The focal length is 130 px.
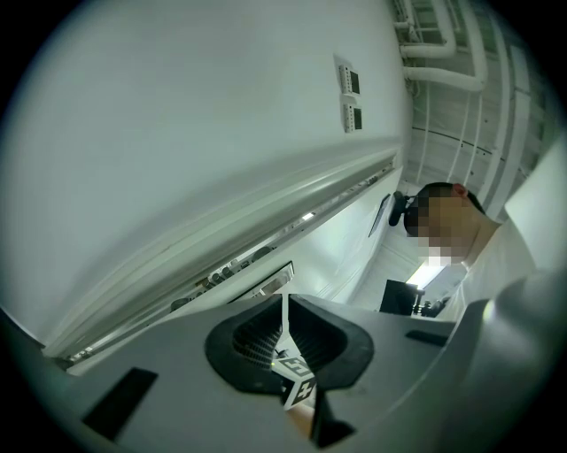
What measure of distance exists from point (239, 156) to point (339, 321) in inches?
9.69

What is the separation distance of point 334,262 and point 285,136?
1.620 ft

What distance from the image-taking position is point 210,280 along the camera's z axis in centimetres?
23.4

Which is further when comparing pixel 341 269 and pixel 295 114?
pixel 341 269

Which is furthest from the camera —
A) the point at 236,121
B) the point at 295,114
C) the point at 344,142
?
the point at 344,142

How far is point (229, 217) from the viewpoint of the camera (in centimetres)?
22.6

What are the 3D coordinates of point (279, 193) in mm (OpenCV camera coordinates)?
(-19, -67, 263)

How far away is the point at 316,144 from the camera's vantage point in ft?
0.919

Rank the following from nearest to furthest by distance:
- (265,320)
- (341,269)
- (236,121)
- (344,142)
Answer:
1. (265,320)
2. (236,121)
3. (344,142)
4. (341,269)

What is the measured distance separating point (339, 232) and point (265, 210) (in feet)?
0.900

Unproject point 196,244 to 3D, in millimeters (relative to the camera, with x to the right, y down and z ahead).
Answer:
(-163, 32, 206)

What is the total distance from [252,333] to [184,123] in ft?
0.835

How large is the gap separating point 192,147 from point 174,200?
8.5cm

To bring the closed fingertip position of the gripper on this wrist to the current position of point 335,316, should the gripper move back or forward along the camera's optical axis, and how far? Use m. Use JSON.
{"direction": "back", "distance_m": 0.043}

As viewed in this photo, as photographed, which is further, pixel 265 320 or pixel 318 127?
pixel 318 127

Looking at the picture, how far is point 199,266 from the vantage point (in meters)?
0.225

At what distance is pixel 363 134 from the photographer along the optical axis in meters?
0.365

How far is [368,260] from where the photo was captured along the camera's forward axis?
1.069m

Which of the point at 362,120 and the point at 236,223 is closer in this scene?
the point at 236,223

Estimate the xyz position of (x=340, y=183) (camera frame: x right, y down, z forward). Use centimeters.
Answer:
(15.0, -12.6, 36.2)

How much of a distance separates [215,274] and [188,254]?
0.224ft

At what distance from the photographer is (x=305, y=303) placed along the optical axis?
8.6 cm

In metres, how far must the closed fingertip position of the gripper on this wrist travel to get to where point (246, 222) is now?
0.175

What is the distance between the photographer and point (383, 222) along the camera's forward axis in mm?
797

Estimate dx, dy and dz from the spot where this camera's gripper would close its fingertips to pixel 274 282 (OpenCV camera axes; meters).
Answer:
(-0.046, 0.092, 0.220)

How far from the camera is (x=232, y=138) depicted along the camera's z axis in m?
0.181

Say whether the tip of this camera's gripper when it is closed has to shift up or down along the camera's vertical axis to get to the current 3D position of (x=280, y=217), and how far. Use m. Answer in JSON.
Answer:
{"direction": "up", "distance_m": 0.074}
